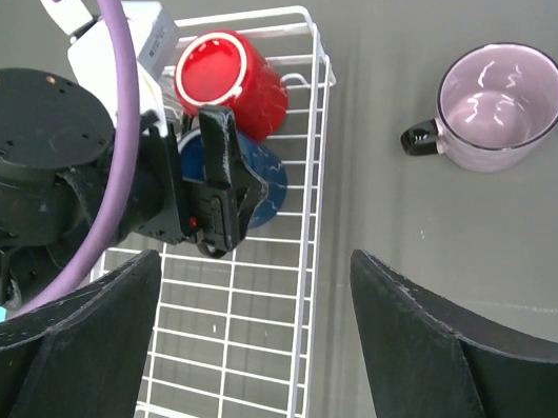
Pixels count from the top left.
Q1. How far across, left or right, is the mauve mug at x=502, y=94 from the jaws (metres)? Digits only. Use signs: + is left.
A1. -0.229

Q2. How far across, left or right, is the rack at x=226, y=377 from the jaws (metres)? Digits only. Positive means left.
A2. +0.038

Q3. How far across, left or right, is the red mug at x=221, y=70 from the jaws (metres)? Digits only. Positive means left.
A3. +0.033

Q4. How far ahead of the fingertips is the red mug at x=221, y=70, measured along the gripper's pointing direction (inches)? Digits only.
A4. 9.4

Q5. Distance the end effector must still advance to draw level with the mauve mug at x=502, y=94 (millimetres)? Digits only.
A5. 246

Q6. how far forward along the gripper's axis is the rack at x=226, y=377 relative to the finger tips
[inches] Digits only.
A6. 2.4

